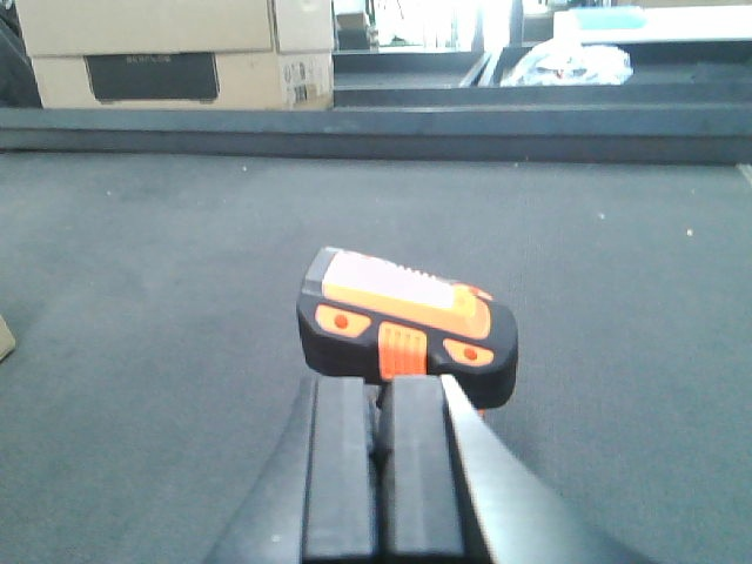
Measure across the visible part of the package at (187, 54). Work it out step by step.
Actual span ≈ 53.5 cm
Endpoints: (31, 54), (330, 54)
Span in the image = 330 − 31 = 299 px
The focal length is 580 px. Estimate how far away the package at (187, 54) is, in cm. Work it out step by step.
Distance from the camera = focal length × actual span ÷ span in the image = 580 × 53.5 ÷ 299 = 103.8 cm
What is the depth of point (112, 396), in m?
0.493
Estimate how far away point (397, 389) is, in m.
0.109
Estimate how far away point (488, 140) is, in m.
0.885
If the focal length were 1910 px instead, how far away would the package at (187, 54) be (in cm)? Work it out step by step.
Distance from the camera = focal length × actual span ÷ span in the image = 1910 × 53.5 ÷ 299 = 341.8 cm
